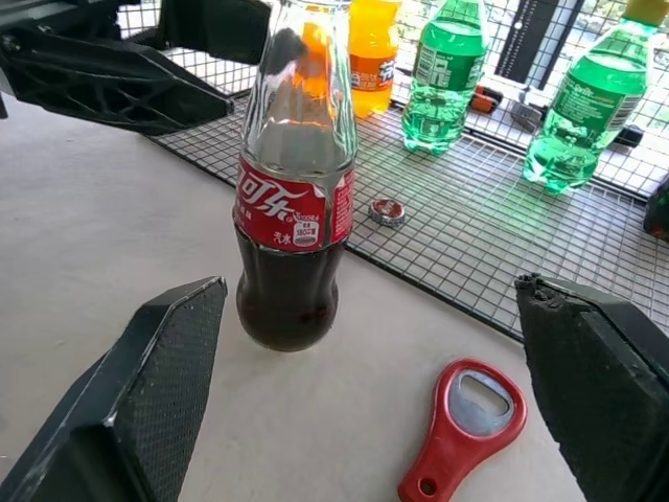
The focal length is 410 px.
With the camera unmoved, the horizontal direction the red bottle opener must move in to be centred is left.
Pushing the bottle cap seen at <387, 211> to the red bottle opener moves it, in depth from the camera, closer
